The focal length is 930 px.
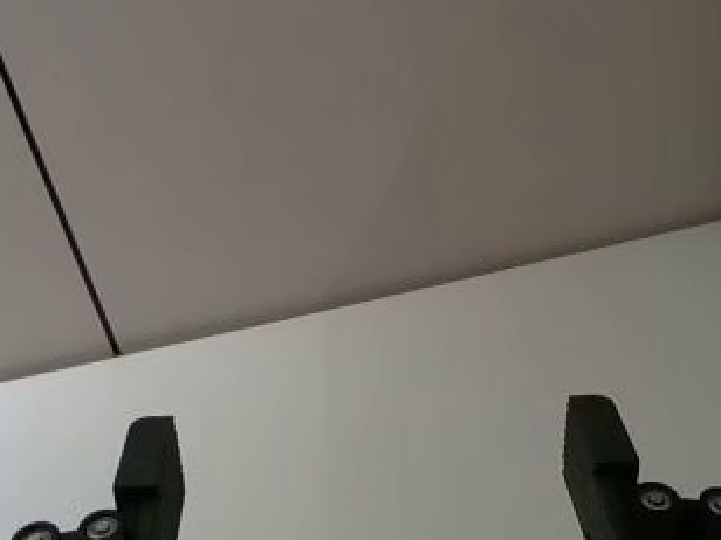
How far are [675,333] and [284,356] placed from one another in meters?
0.222

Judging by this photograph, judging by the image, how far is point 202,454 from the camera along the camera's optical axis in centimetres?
49.6

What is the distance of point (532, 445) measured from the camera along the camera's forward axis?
45.6 cm

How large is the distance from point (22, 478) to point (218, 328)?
149 millimetres

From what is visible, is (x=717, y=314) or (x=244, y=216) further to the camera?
(x=244, y=216)

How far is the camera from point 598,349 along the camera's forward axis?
504mm

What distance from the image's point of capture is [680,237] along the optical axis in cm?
57.7

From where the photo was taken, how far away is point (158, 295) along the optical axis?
579 millimetres

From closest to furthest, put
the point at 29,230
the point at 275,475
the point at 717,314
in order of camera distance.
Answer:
the point at 275,475
the point at 717,314
the point at 29,230

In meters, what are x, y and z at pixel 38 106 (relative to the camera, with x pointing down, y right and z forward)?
(-0.092, -0.180, 0.507)

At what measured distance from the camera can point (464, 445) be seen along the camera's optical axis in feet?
1.525

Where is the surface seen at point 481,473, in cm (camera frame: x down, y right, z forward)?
(9.6, 5.7, 44.6)

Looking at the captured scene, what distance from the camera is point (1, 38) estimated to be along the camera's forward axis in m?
0.485

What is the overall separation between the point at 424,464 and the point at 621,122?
0.235 m

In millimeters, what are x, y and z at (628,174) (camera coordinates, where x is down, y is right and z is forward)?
(-59, 163, 561)

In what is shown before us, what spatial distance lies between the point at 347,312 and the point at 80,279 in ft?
0.545

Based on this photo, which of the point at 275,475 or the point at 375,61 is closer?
the point at 275,475

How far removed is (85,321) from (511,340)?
26.5cm

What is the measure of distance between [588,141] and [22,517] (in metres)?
0.378

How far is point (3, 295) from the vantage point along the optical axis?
1.864 feet

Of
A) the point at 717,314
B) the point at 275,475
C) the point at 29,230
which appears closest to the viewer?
the point at 275,475

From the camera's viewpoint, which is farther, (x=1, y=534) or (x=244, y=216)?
(x=244, y=216)

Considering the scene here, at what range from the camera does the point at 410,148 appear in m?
0.541
